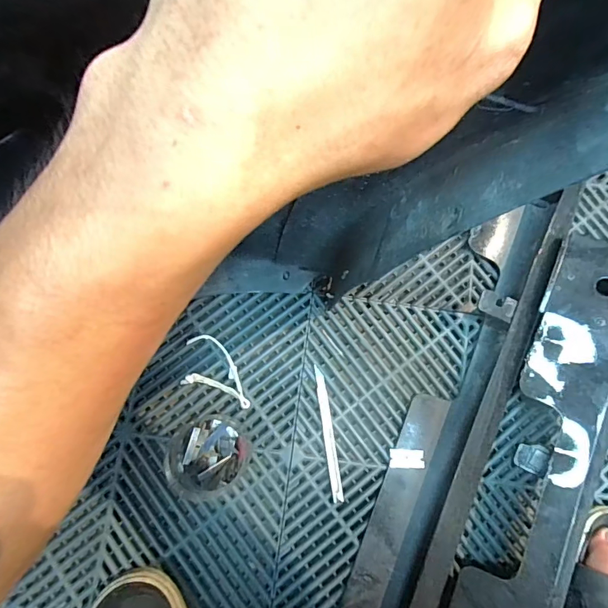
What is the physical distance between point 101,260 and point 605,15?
7.54 inches

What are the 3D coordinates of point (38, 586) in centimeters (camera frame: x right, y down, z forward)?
(-29.9, 31.8, 47.9)

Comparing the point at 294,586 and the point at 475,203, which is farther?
the point at 294,586

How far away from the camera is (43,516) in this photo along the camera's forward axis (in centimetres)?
13.3

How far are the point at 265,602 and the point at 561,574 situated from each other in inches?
12.34

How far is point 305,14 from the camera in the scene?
79mm

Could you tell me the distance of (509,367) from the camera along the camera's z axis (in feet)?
1.65

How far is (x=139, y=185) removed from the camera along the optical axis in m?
0.09

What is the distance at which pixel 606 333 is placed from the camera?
46.7 cm

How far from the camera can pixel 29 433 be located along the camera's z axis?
0.360 ft

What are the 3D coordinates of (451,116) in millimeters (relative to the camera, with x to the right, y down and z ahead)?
(37, -47, 106)

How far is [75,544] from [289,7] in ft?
1.93

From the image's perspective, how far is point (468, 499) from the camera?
18.91 inches

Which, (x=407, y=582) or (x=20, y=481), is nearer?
(x=20, y=481)

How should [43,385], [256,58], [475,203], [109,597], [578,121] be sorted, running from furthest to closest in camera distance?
[109,597], [475,203], [578,121], [43,385], [256,58]

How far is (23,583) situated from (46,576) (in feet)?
0.08

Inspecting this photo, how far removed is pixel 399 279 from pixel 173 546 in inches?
16.41

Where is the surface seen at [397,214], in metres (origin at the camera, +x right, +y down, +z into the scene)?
(0.069, -0.067, 0.318)

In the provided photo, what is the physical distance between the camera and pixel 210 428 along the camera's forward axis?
477 mm

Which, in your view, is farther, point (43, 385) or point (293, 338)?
point (293, 338)

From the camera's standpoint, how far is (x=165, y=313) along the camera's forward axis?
109 millimetres

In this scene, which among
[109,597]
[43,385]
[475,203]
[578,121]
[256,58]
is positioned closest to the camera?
[256,58]

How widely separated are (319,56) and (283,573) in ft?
1.76
